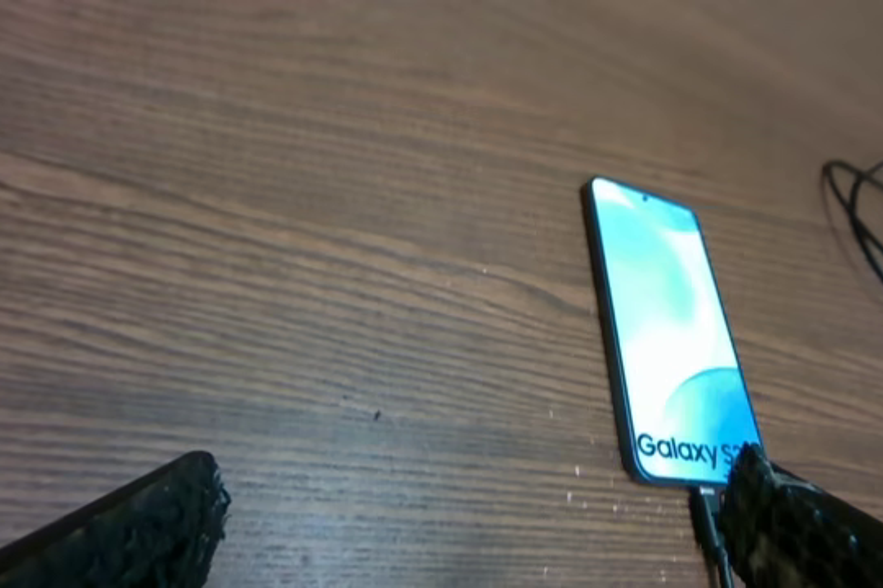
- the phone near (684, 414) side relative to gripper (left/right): right
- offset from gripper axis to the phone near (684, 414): 86 mm right and 73 mm down
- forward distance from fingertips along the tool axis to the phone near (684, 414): 110 mm
